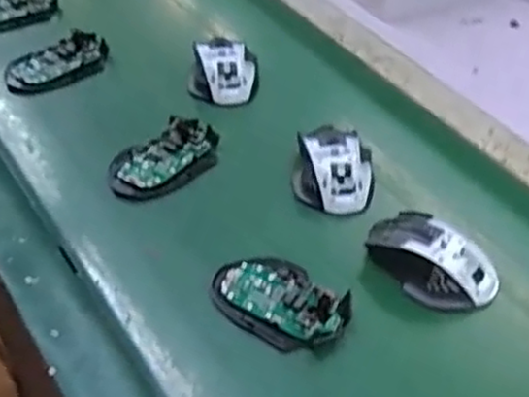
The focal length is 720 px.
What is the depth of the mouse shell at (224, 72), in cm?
77.1
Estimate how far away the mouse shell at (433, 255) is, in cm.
59.6
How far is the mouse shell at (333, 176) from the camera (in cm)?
66.8
